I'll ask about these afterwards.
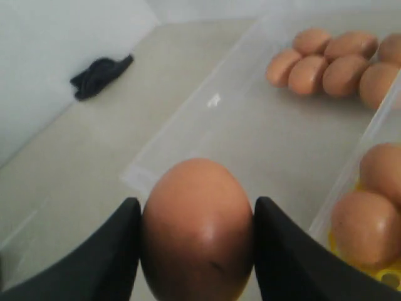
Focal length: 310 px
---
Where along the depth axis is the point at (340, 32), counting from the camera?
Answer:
Somewhere near 46.2 cm.
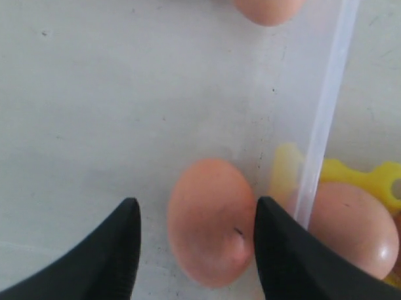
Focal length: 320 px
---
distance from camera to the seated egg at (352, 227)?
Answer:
Close to 12.0 cm.
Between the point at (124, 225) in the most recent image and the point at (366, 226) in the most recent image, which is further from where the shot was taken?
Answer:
That would be the point at (366, 226) in the most recent image.
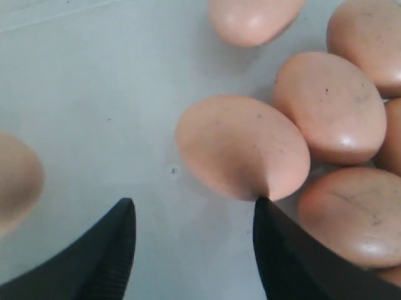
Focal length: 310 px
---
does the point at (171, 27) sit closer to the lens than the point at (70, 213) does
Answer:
no
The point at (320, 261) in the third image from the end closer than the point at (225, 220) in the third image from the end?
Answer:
yes
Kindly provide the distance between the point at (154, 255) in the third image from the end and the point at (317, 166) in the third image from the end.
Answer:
It's about 25.4 cm.
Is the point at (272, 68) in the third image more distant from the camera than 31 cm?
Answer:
no
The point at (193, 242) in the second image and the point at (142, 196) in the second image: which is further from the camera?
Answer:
The point at (142, 196) in the second image.
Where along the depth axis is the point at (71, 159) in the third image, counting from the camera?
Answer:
Close to 14.5 cm.
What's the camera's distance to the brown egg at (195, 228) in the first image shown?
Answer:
I'd estimate 9.4 cm.
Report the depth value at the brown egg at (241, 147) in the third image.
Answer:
I'd say 11.6 cm.
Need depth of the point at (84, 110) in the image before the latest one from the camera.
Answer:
The point at (84, 110) in the image before the latest one sits about 17.3 cm away.
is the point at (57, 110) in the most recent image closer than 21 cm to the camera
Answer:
yes
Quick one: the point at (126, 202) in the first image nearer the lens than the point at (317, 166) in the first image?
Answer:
yes
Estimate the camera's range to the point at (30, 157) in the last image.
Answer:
Its depth is about 14.0 cm.
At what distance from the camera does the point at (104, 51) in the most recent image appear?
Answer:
I'd say 16.0 cm.
